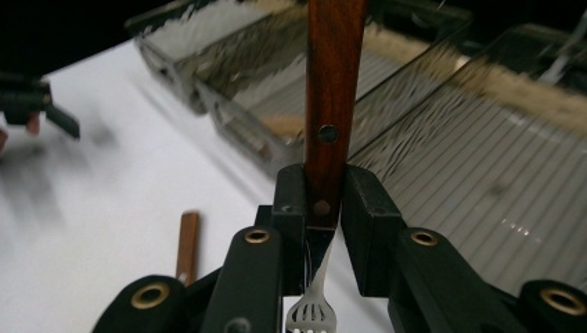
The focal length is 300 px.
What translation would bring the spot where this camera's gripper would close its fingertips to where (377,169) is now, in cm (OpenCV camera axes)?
(6.0, -0.6, 13.4)

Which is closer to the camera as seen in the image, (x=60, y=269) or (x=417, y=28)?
(x=60, y=269)

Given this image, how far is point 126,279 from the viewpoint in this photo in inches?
9.77

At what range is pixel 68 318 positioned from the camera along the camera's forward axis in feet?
0.766

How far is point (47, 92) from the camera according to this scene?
32.9 centimetres

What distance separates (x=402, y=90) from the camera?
0.941 ft

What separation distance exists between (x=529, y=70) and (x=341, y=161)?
1.056ft

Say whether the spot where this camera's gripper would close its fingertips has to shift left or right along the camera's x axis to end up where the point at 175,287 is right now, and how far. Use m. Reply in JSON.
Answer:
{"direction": "left", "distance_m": 0.032}

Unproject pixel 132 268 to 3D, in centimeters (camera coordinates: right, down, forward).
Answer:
(-13.6, 8.6, 25.3)

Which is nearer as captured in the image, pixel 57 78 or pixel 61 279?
pixel 61 279

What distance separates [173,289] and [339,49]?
67mm

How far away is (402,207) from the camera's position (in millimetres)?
259

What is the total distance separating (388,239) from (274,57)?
328mm

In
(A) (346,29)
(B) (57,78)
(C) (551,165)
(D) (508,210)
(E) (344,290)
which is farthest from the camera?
(B) (57,78)

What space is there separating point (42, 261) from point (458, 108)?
42.8 centimetres

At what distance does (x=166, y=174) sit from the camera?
12.53 inches

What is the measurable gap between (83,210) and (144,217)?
2.80 inches

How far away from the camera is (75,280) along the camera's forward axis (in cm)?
25.2

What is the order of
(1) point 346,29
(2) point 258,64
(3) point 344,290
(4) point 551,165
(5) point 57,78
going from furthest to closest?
1. (5) point 57,78
2. (2) point 258,64
3. (4) point 551,165
4. (3) point 344,290
5. (1) point 346,29

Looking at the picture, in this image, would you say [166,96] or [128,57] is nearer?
[166,96]

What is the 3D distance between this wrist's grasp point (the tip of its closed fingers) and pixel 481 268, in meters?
0.181

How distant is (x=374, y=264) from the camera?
75 millimetres

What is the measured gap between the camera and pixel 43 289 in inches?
9.89

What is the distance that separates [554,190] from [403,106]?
0.482 ft

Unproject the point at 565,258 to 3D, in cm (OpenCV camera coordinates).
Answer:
(19.9, 6.6, 21.8)

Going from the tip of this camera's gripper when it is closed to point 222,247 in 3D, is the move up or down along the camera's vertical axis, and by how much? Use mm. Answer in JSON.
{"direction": "down", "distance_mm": 60}

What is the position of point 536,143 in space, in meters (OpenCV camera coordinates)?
(0.235, -0.023, 0.288)
